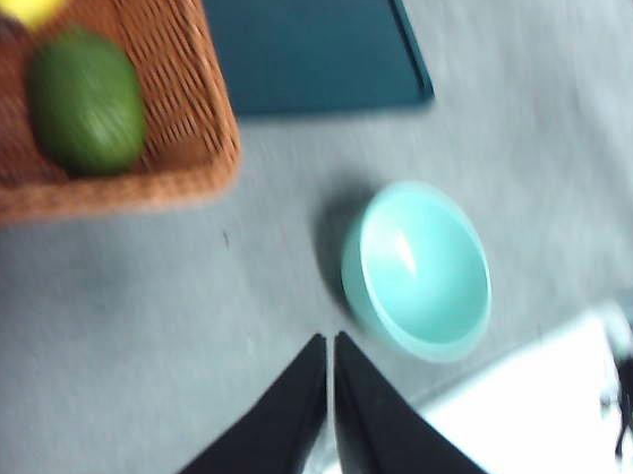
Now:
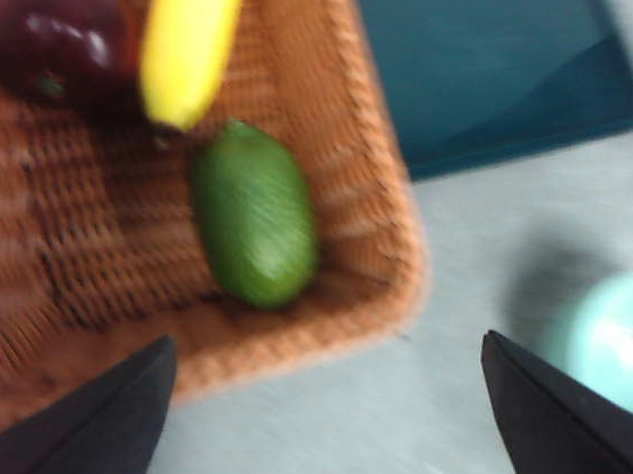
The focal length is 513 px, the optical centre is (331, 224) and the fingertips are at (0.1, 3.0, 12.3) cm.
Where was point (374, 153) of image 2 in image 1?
[201, 59]
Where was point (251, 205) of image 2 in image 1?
[88, 82]
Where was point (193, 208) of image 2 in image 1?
[28, 105]
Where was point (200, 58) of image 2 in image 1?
out of view
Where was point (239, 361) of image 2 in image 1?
[64, 197]
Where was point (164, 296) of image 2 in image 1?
out of view
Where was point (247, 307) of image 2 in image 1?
[75, 174]
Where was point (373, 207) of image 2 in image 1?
[200, 104]
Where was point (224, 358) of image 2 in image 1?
[51, 192]
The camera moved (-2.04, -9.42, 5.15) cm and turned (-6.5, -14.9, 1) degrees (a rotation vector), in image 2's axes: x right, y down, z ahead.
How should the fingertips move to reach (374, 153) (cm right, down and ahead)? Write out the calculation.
In image 1: (201, 59)
Lens distortion: small
With the camera's turn undone = (201, 59) rotated by (6.5, 14.9, -1) degrees = (331, 0)
Parallax in y = 0 - 153 = -153 px
Pixels from centre = 0 - 224 = -224 px
Depth = (focal length · move down - pixels from centre · move ahead) / parallax = (513 · (-9.42) - (-224) · 5.15) / (-153) = (-4832.46 - (-1153.6)) / (-153) = -3678.86 / (-153) = 24.0 cm
Right of the camera = (x - centre x) · depth / focal length = (374 - 331) · 24.0 / 513 = 2.0 cm
Down from the camera = (y - centre y) · depth / focal length = (153 - 224) · 24.0 / 513 = -3.3 cm
From the fingertips = (right, down, depth) - fingertips = (2.0, -3.3, 24.0) - (0.1, 3.0, 12.3) = (1.9, -6.3, 11.7) cm
Between the fingers? no
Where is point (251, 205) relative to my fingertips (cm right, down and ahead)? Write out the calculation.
In image 1: (88, 82)
Lens distortion: small
With the camera's turn undone = (88, 82) rotated by (6.5, 14.9, -1) degrees = (228, 35)
Parallax in y = 35 - 205 = -170 px
Pixels from centre = 35 - 224 = -189 px
Depth = (focal length · move down - pixels from centre · move ahead) / parallax = (513 · (-9.42) - (-189) · 5.15) / (-170) = (-4832.46 - (-973.35)) / (-170) = -3859.11 / (-170) = 22.7 cm
Right of the camera = (x - centre x) · depth / focal length = (251 - 331) · 22.7 / 513 = -3.5 cm
Down from the camera = (y - centre y) · depth / focal length = (205 - 224) · 22.7 / 513 = -0.8 cm
From the fingertips = (right, down, depth) - fingertips = (-3.5, -0.8, 22.7) - (0.1, 3.0, 12.3) = (-3.6, -3.8, 10.4) cm
Between the fingers? no
